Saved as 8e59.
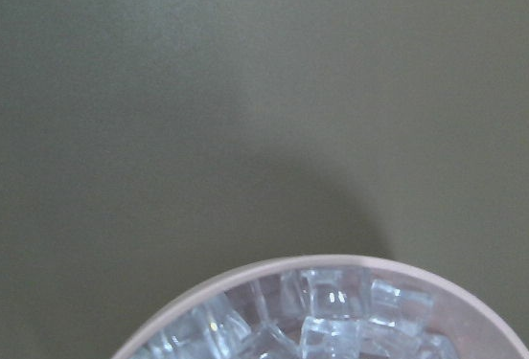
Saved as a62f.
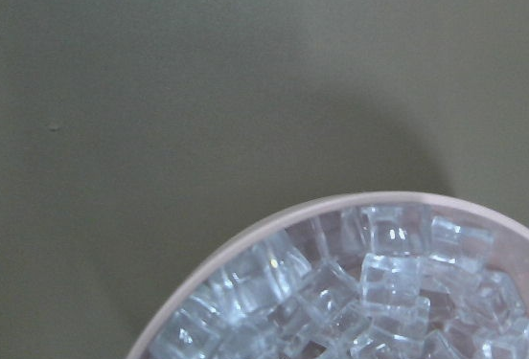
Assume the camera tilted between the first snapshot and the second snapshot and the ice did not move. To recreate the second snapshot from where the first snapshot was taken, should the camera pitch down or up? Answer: Down.
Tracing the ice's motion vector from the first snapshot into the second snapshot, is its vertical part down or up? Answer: Up.
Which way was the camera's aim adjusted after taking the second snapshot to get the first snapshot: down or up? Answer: Up.
